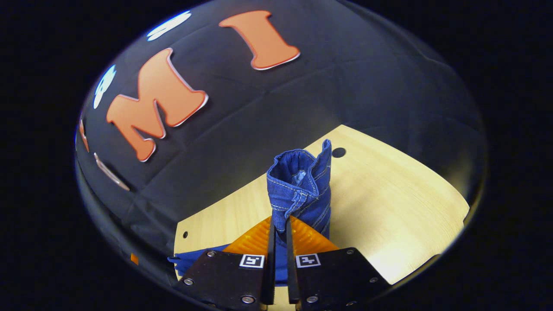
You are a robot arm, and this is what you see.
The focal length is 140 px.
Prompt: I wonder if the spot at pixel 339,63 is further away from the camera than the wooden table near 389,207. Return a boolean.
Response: True

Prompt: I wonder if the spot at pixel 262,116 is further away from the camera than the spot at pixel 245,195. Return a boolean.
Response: False

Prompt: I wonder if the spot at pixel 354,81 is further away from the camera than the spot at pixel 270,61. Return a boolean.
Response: True

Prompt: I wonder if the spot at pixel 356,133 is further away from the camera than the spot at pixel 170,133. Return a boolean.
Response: True

